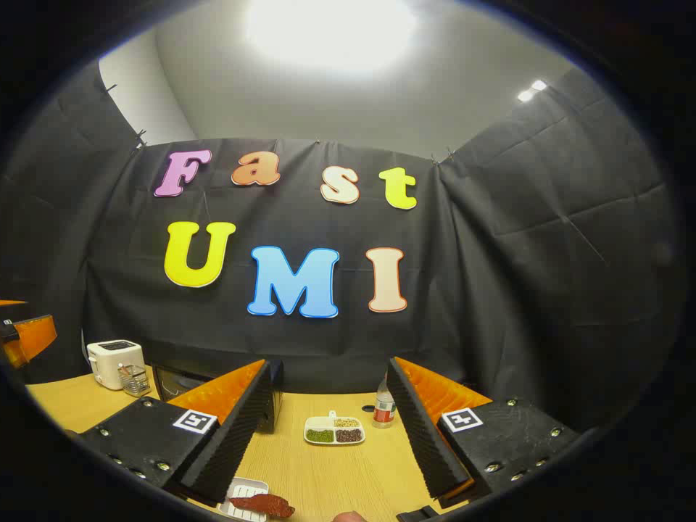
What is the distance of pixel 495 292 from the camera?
31.43 inches

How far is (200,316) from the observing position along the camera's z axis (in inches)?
28.22

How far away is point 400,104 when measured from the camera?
145.2 cm

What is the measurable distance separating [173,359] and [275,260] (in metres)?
0.614

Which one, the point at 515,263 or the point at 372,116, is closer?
the point at 515,263

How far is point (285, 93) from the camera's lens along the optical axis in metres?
1.521

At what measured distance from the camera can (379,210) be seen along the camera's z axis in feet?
3.349

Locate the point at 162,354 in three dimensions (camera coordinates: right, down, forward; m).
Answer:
(-0.706, 0.413, 0.622)

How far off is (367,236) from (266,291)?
476 millimetres

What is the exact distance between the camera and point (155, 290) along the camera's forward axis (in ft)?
2.262

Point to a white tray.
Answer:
(246, 490)

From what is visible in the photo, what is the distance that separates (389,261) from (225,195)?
0.773 m

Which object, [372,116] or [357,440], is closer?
[357,440]

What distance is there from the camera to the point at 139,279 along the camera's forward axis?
0.678 m

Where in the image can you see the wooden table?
[326,470]

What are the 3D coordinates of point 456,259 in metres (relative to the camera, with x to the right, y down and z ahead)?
(0.503, -0.011, 1.003)

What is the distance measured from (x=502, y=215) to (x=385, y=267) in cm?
56.7

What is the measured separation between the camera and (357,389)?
759 mm
